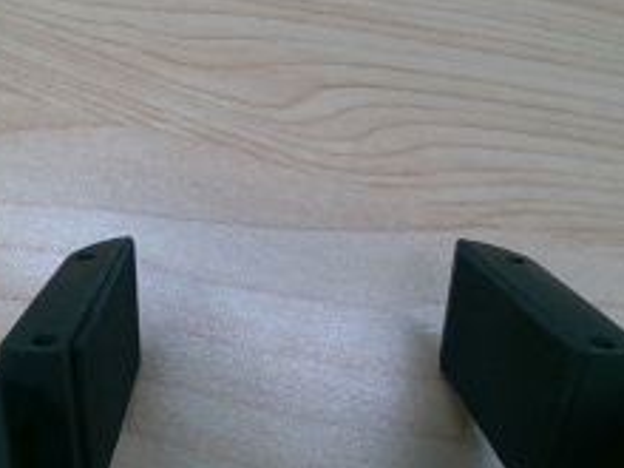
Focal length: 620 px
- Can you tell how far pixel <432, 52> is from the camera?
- ~15.3 centimetres
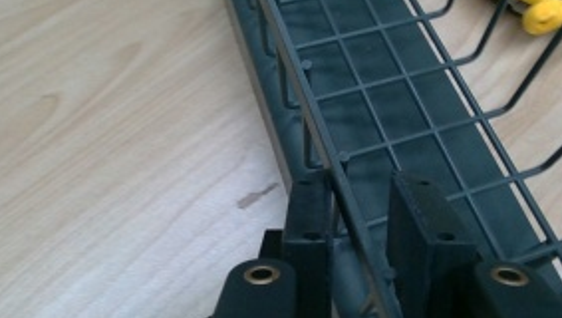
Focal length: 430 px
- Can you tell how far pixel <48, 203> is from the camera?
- ~20.6 centimetres
